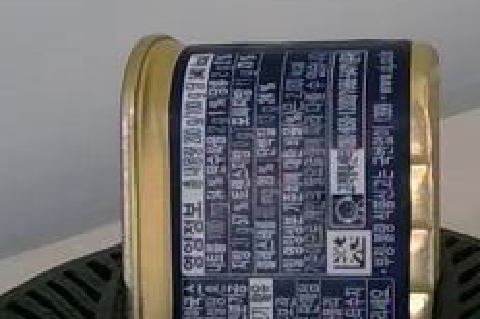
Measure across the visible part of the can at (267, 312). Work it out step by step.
Physical size ≈ 4.3 cm
Edges: (129, 312), (431, 312)
Apparent size = 431 - 129 = 302 px
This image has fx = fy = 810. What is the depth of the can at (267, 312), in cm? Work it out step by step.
Depth = focal length * physical size / apparent size = 810 * 4.3 / 302 = 11.5 cm
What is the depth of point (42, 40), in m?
0.414
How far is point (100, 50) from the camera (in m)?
0.422
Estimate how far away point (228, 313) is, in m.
0.115
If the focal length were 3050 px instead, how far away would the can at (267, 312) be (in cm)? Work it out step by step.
Depth = focal length * physical size / apparent size = 3050 * 4.3 / 302 = 43.4 cm
